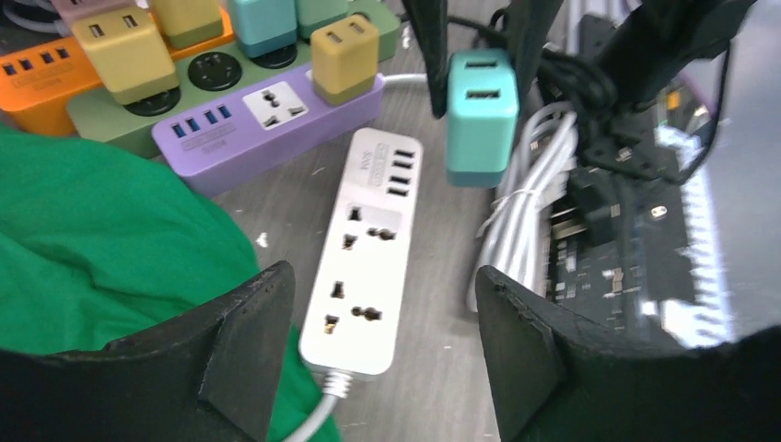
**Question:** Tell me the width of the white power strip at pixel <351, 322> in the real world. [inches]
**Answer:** 1.9 inches

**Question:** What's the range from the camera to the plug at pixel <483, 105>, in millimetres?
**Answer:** 147 millimetres

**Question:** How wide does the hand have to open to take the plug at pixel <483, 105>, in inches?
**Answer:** 1.0 inches

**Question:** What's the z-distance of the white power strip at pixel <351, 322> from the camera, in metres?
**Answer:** 0.213 metres

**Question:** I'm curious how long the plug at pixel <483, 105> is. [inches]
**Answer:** 2.2 inches

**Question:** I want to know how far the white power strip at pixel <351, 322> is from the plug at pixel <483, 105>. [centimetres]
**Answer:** 13.0 centimetres

